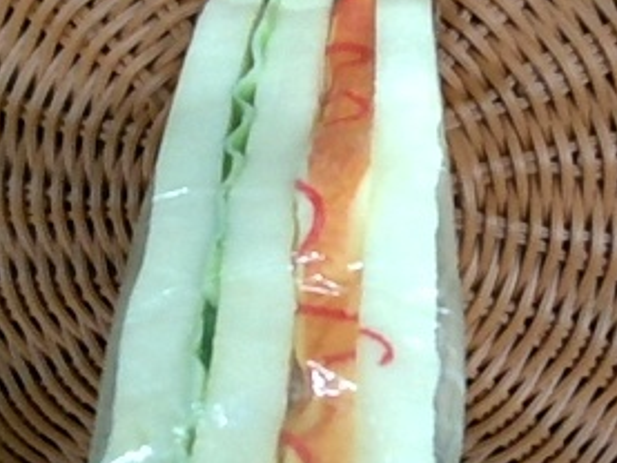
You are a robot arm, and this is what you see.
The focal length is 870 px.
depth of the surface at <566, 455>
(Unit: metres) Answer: 0.210
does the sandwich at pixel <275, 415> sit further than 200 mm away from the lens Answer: nope
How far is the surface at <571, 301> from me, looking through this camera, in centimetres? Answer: 20.3
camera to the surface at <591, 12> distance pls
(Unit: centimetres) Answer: 19.2
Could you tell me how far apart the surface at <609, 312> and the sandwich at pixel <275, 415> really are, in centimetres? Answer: 11.0
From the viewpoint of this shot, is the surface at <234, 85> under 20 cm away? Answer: yep
